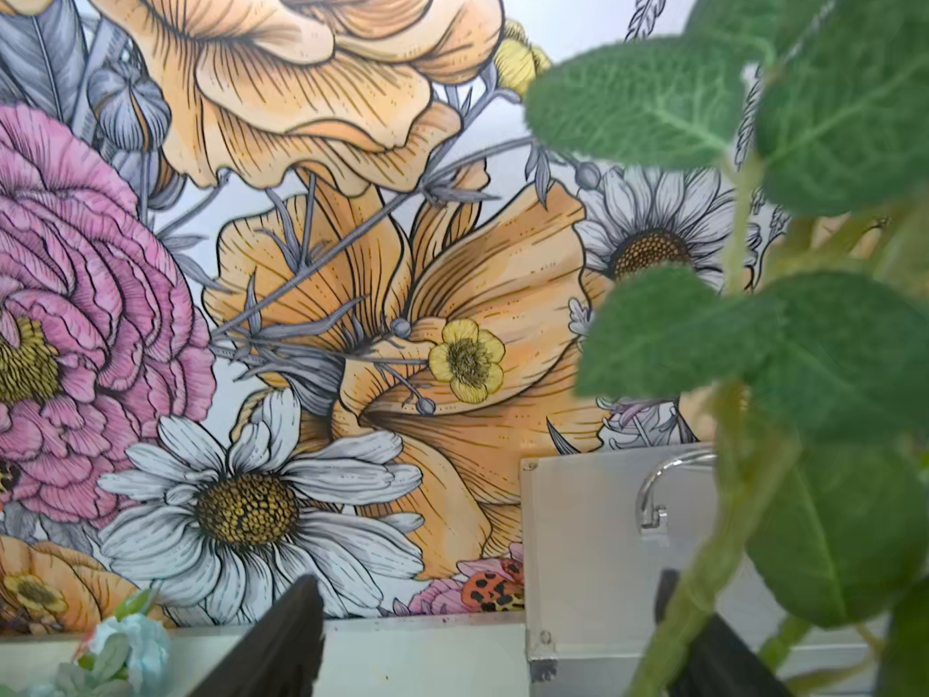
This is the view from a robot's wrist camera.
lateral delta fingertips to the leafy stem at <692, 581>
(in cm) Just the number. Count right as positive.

3.9

